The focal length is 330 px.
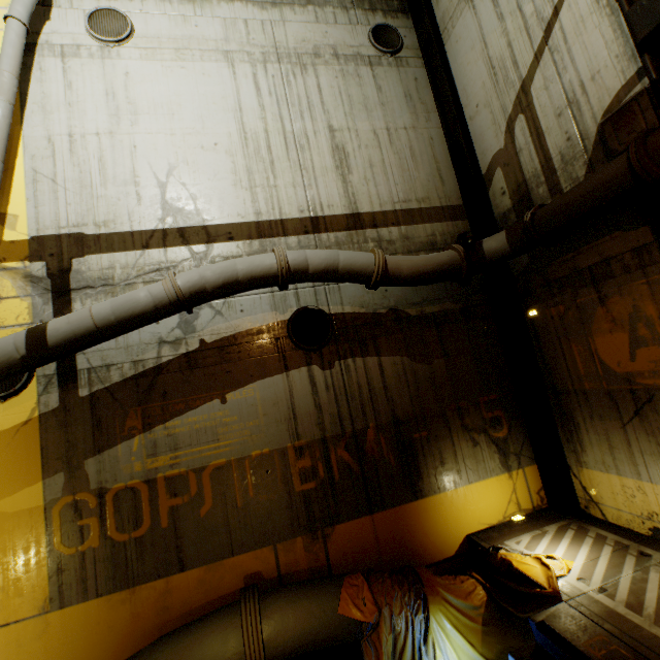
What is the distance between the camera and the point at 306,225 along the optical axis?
632 cm

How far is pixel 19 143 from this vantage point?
556 cm

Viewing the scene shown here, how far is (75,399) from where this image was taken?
5.01m

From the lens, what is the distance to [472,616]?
450 centimetres

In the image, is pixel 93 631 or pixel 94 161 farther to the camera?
pixel 94 161

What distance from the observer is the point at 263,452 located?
539 cm

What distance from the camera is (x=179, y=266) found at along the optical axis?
18.7 feet

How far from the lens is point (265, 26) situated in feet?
23.0

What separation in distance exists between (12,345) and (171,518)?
10.4 ft

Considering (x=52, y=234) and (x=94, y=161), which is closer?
(x=52, y=234)

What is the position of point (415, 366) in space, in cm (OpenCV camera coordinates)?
(160, 69, 621)

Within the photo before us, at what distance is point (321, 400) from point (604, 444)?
4.55m

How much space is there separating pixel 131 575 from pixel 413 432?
4814 millimetres

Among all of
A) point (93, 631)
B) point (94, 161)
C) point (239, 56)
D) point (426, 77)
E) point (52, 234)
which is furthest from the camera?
point (426, 77)

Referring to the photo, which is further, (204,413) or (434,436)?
(434,436)

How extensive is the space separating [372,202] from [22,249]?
610 cm

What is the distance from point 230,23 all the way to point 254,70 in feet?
3.91

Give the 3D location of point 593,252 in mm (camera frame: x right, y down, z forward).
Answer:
(3908, -1155, 4895)

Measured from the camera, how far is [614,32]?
422 cm

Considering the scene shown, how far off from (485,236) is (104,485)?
8.09 m

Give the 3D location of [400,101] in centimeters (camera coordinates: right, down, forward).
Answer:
(157, -509, 735)

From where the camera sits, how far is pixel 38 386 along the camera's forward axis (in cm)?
495

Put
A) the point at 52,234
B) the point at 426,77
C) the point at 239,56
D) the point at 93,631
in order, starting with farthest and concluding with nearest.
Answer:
the point at 426,77
the point at 239,56
the point at 52,234
the point at 93,631
